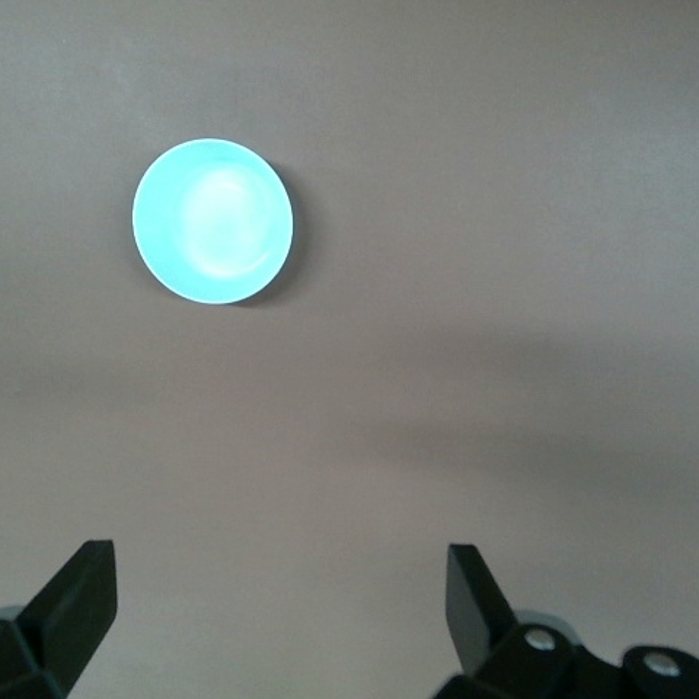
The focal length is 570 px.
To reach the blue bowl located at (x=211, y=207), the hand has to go left.
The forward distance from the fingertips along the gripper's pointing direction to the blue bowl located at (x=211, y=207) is 30.8 centimetres.
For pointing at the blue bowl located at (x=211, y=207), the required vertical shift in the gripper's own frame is up.
